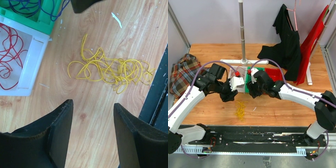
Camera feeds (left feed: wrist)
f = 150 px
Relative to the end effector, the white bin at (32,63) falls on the left.
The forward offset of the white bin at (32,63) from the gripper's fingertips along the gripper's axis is 11.8 centimeters.
